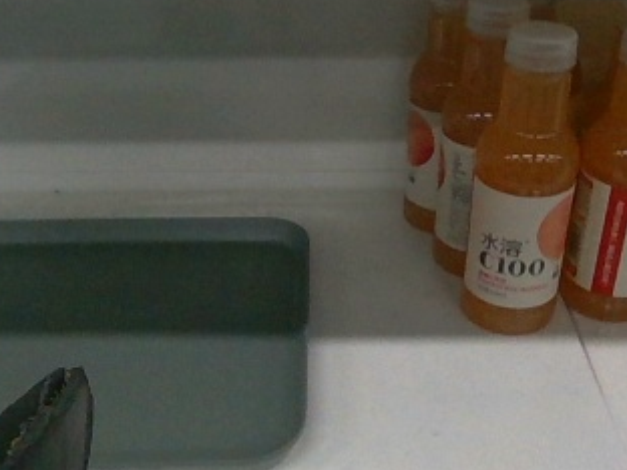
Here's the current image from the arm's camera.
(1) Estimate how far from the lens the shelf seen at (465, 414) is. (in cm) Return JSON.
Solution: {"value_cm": 46.0}
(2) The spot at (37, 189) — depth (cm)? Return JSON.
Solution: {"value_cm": 69.2}
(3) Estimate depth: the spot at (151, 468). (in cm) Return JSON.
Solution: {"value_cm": 42.4}
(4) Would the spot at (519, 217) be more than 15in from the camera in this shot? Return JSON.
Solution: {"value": true}
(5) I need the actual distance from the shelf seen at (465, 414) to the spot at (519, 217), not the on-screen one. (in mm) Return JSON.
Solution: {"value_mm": 121}
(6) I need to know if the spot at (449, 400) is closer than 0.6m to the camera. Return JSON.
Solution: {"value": true}
